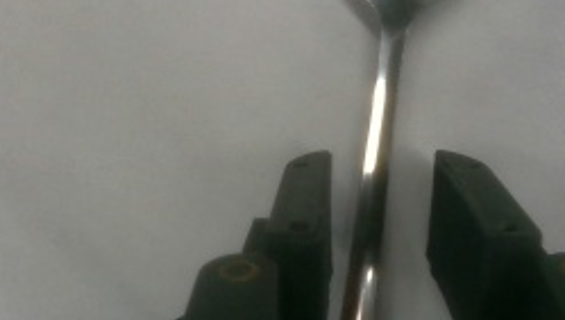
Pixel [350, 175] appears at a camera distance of 11.6 centimeters.
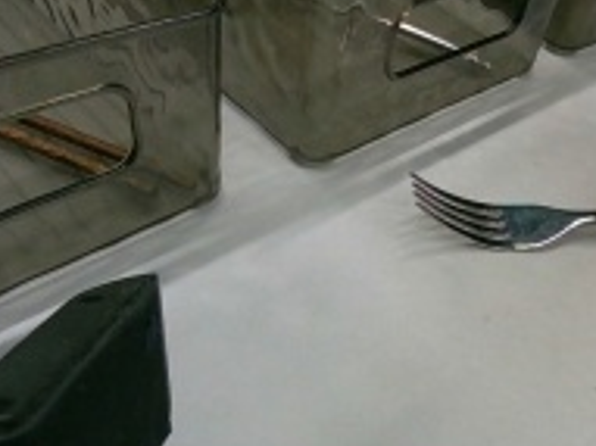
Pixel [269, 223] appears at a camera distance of 25.0 centimeters.
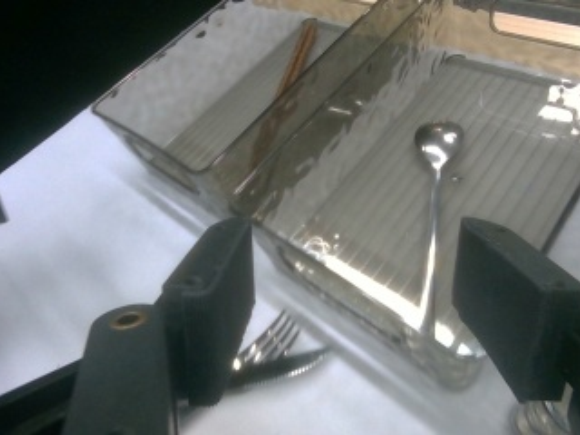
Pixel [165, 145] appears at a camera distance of 39.6 centimeters.
